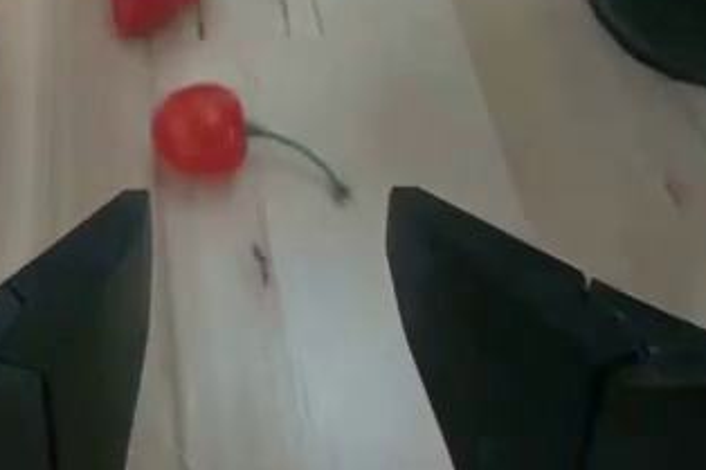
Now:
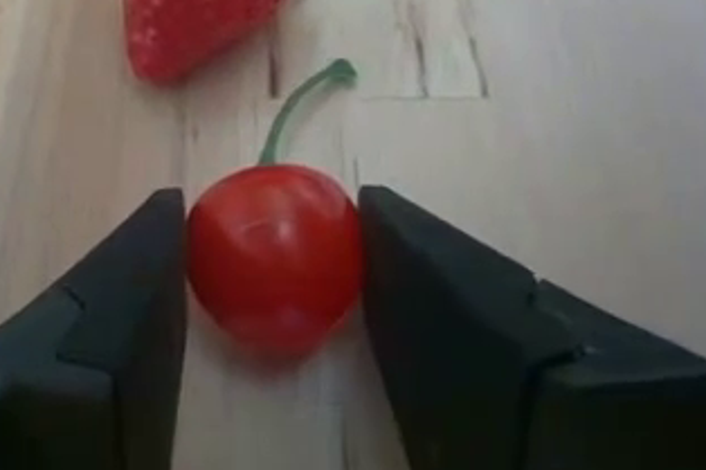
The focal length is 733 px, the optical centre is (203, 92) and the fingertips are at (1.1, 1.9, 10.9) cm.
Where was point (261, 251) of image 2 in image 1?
[201, 130]
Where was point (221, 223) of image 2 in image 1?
[177, 116]
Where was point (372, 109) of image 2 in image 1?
[259, 45]
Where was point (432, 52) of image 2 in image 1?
[291, 9]
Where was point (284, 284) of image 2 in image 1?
[215, 146]
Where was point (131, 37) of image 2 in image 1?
[116, 8]
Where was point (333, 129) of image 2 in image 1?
[238, 58]
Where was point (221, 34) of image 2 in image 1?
[171, 5]
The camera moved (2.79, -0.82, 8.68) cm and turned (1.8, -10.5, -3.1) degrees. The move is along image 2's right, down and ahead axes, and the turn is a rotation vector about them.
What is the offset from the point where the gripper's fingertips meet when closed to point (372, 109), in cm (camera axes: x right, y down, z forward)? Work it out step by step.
Same point in image 1: (259, 45)
Lens distortion: small
With the camera's turn undone = (259, 45) rotated by (-1.8, 10.5, 3.1) degrees = (399, 74)
Disparity in y = 74 - 109 = -35 px
Pixels from centre = 74 - 92 = -18 px
Depth = (focal length * move down - pixels from centre * move ahead) / disparity = (733 * (-0.82) - (-18) * 8.68) / (-35) = (-601.06 - (-156.24)) / (-35) = -444.82 / (-35) = 12.7 cm
Right of the camera = (x - centre x) * depth / focal length = (372 - 203) * 12.7 / 733 = 2.9 cm
Down from the camera = (y - centre y) * depth / focal length = (109 - 92) * 12.7 / 733 = 0.3 cm
From the fingertips = (right, down, depth) - fingertips = (2.9, 0.3, 12.7) - (1.1, 1.9, 10.9) = (1.8, -1.6, 1.8) cm
Between the fingers? no
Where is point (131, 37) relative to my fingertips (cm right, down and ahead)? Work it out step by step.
Same point in image 1: (116, 8)
Lens distortion: small
With the camera's turn undone = (116, 8) rotated by (-1.8, 10.5, 3.1) degrees = (255, 31)
Disparity in x = 255 - 131 = 124 px
Pixels from centre = 255 - 203 = 52 px
Depth = (focal length * move right - pixels from centre * move ahead) / disparity = (733 * 2.79 - 52 * 8.68) / 124 = (2045.07 - 451.36) / 124 = 1593.71 / 124 = 12.9 cm
Right of the camera = (x - centre x) * depth / focal length = (131 - 203) * 12.9 / 733 = -1.3 cm
Down from the camera = (y - centre y) * depth / focal length = (37 - 92) * 12.9 / 733 = -1.0 cm
From the fingertips = (right, down, depth) - fingertips = (-1.3, -1.0, 12.9) - (1.1, 1.9, 10.9) = (-2.4, -2.9, 2.0) cm
Between the fingers? no
